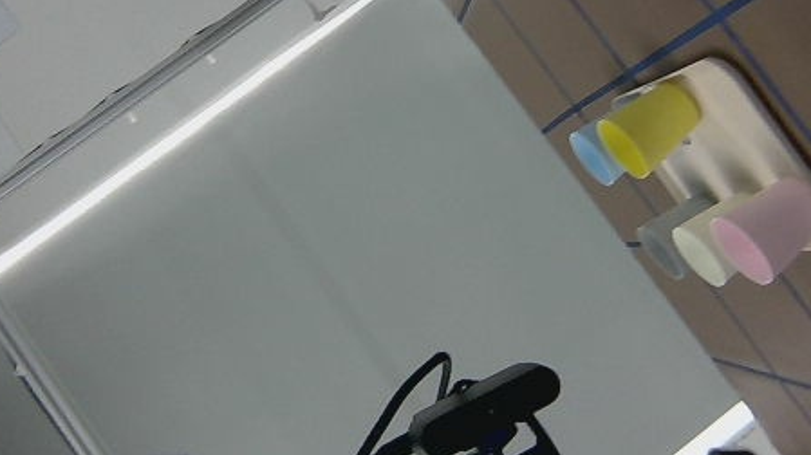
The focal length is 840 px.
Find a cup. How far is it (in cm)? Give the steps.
Pixel: (764, 233)
Edge pixels: (750, 199), (798, 254)
Apparent span = sqrt((798 - 750)^2 + (254 - 199)^2) = 73 px
Actual span ≈ 6.3 cm
Depth = focal length * actual span / apparent span = 840 * 6.3 / 73 = 72.5 cm
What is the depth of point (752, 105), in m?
0.778
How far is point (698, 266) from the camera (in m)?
0.918
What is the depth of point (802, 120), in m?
0.727
